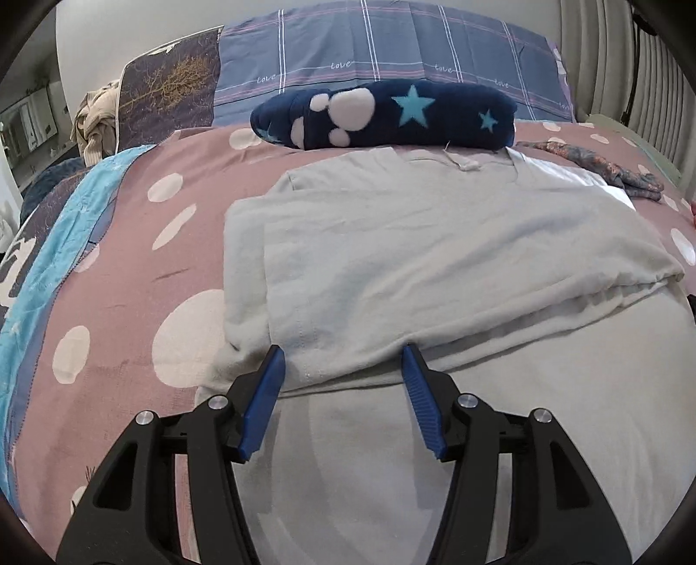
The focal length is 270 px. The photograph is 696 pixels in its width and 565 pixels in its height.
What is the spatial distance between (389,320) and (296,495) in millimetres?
94

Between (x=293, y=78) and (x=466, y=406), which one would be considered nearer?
(x=466, y=406)

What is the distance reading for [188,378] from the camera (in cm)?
12.7

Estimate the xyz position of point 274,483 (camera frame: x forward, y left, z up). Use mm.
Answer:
(86, 29, -83)

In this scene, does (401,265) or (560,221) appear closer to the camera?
(401,265)

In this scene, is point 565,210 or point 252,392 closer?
point 252,392

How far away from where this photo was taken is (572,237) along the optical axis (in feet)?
0.56

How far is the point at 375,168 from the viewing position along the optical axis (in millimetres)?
250

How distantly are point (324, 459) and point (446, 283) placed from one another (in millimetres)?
113

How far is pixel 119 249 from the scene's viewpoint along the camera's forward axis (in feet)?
0.87

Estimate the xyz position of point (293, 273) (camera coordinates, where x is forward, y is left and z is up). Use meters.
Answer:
(0.159, 0.031, 0.006)

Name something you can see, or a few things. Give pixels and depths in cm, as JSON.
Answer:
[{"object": "bed", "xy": [144, 270], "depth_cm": 21.3}]

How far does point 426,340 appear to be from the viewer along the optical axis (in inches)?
4.73

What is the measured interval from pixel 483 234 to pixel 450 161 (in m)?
0.13

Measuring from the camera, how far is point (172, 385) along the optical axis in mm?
124

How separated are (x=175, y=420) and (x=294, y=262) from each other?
11.6 cm

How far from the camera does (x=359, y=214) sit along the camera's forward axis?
0.20 meters

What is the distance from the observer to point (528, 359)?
112 millimetres
